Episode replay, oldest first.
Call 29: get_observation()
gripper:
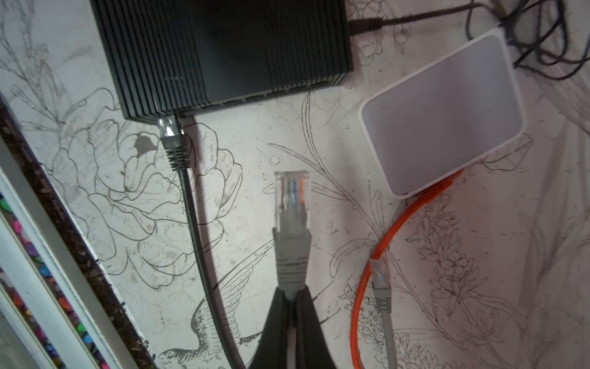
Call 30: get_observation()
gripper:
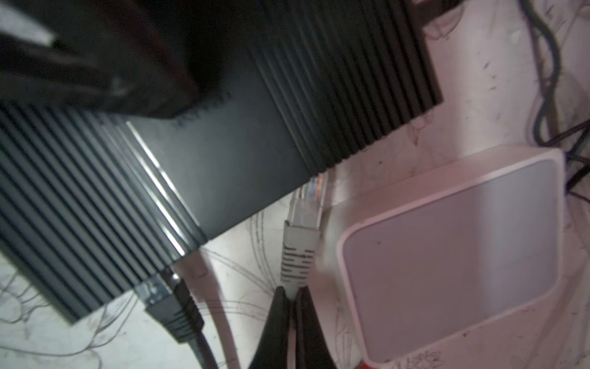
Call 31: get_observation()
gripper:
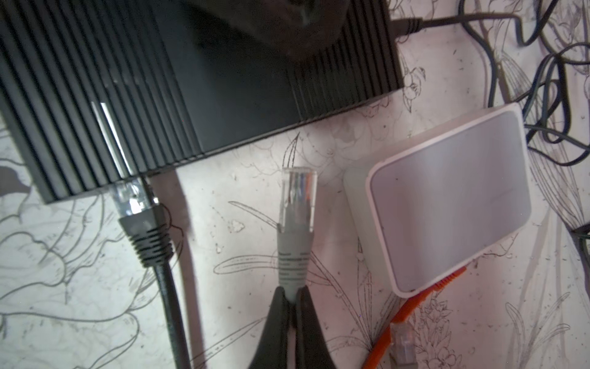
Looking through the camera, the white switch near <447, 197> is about 4 inches away.
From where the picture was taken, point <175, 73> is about 3 inches away.
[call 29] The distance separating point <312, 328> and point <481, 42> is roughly 7 inches.
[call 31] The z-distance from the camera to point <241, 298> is 4 inches.
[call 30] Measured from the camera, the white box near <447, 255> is 3 inches away.
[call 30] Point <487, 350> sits 5 inches from the camera.
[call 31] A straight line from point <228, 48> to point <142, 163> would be 2 inches long.
